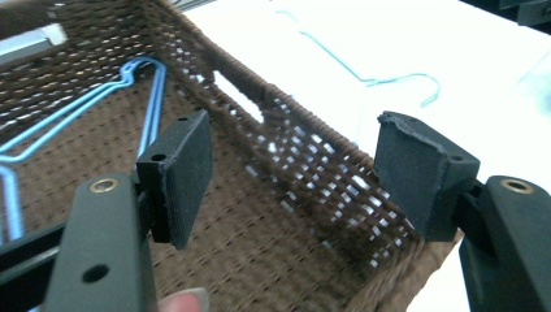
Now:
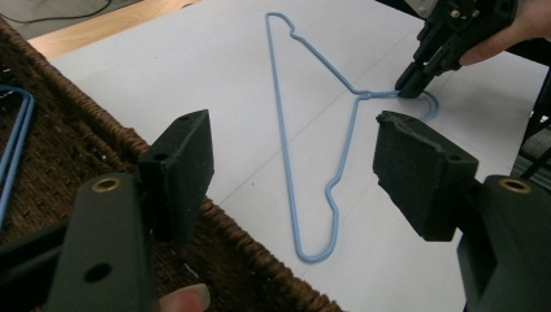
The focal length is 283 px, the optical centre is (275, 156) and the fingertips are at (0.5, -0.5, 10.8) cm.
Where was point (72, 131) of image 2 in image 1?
[207, 91]
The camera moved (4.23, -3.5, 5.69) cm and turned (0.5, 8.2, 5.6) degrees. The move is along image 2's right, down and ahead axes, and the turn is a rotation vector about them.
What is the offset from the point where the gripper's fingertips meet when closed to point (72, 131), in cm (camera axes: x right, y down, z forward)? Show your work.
Same point in image 1: (207, 91)
Lens distortion: small
Corrected for the turn = (207, 91) rotated by (-0.5, -8.2, -5.6) degrees = (156, 100)
Disparity in x = 156 − 72 = 84 px
Pixels from centre = 156 − 275 = -119 px
Depth = (focal length × move right − pixels from centre × move ahead) ÷ disparity = (283 × 4.23 − (-119) × 5.69) ÷ 84 = (1197.09 − (-677.11)) ÷ 84 = 1874.2 ÷ 84 = 22.3 cm
Right of the camera ≈ -16.2 cm
Down from the camera ≈ -1.9 cm
Offset = (right, down, depth) − fingertips = (-16.2, -1.9, 22.3) − (0.5, -0.5, 10.8) = (-16.7, -1.4, 11.5) cm
Between the fingers? no
